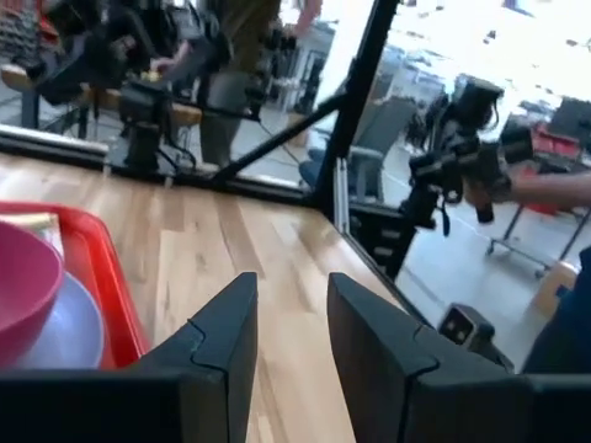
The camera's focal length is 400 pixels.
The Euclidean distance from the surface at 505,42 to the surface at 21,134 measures 4.773 metres.
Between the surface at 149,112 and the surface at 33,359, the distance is 0.491 metres.
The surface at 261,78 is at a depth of 1.749 metres.
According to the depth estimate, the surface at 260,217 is 0.705 metres from the camera.
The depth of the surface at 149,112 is 0.661 metres.
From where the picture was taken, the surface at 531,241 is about 3.945 metres away.
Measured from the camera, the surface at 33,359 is 0.265 metres away.
